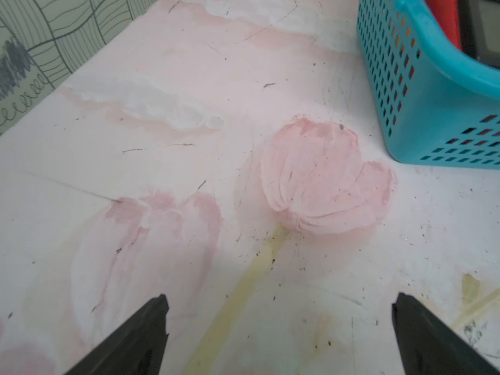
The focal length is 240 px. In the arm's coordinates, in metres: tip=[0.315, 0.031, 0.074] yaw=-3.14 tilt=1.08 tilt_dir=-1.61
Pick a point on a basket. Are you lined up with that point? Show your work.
Basket: at (435, 112)
Going straight down, the gripper lands at: (274, 324)
Gap right in the picture ~ 0.090 m
Gap up in the picture ~ 0.096 m
Picture right, in the arm's axes = (cos(yaw), sin(yaw)) = (cos(-3.14), sin(-3.14)) = (-1.000, -0.002)
Picture up, in the arm's axes = (-sin(yaw), cos(yaw)) = (0.002, -1.000)
Move = gap right * picture right + gap up * picture up = 0.090 * (-1.000, -0.002) + 0.096 * (0.002, -1.000) = (-0.090, -0.096) m
New position = tip + move = (0.315, 0.031) + (-0.090, -0.096) = (0.225, -0.065) m
Distance to move = sqrt((-0.090)**2 + (-0.096)**2) = 0.132 m
Lined up (within 0.02 m)? 0.132 >= 0.02, so no
